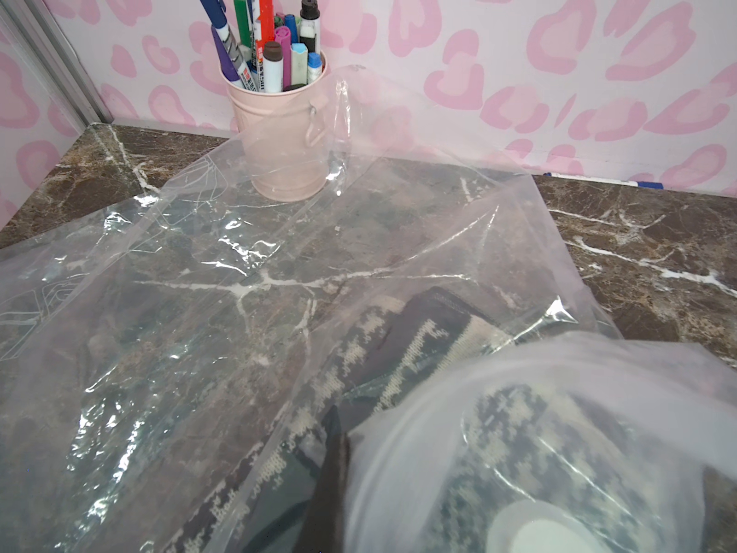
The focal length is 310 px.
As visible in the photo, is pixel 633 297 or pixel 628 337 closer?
pixel 628 337

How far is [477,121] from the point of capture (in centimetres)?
39.2

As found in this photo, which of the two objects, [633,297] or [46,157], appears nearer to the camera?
[633,297]

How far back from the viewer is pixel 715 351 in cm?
29.9

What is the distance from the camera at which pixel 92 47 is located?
35.1cm

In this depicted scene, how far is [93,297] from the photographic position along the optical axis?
0.266 m

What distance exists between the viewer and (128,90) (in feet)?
1.280

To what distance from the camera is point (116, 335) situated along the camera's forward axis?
0.826 ft

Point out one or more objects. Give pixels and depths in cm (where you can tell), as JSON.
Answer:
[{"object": "pen", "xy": [596, 179], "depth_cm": 41.5}, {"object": "crinkly clear vacuum bag", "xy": [202, 288]}, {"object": "black-and-white houndstooth blanket", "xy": [420, 344]}]

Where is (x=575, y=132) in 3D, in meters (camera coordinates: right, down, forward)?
(0.251, -0.166, 0.394)

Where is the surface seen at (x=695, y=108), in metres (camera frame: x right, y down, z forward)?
(0.360, -0.174, 0.366)

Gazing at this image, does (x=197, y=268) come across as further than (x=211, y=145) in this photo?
No

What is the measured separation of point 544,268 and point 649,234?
0.145 metres

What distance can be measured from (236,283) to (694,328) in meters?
0.433

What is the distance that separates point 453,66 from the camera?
346mm

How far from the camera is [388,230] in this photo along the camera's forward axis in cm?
33.5

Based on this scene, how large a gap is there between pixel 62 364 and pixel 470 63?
47.1 cm

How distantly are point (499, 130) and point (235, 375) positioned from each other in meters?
0.398
